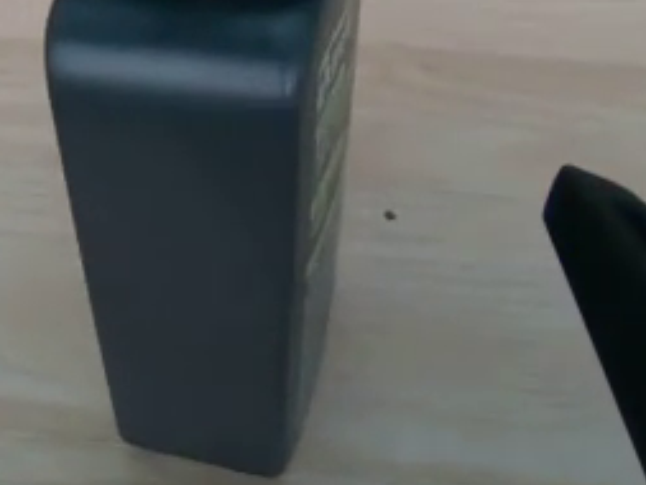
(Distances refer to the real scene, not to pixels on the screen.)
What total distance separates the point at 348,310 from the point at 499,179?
6.5cm

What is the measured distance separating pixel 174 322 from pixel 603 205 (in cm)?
6.6

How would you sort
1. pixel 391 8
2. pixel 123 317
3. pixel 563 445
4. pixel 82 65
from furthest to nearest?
1. pixel 391 8
2. pixel 563 445
3. pixel 123 317
4. pixel 82 65

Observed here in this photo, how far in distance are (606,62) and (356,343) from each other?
14.3 centimetres

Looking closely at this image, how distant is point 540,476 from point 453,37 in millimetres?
163

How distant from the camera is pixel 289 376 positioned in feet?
0.484

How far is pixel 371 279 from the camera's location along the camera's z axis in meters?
0.215

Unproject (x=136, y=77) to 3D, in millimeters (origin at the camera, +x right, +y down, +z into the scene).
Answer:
(-23, -21, 103)

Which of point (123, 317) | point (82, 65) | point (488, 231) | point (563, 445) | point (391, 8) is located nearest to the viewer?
point (82, 65)

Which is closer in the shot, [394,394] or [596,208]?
[596,208]

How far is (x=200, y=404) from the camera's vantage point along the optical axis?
15.5 centimetres

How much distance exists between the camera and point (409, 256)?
22.2cm

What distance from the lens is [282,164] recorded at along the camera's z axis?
11.0 cm

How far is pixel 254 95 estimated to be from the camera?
103 mm

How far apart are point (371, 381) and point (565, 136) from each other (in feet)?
0.354

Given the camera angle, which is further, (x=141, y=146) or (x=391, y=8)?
(x=391, y=8)

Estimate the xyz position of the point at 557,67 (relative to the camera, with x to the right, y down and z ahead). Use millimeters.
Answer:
(73, -56, 284)

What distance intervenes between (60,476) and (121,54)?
0.105m

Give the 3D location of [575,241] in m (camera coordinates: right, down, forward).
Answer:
(0.033, 0.000, 0.122)

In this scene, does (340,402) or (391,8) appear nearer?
(340,402)

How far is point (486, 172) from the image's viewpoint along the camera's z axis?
24.7cm

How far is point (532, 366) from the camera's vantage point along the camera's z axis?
7.85 inches

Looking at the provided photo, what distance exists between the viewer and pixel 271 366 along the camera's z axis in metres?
0.143
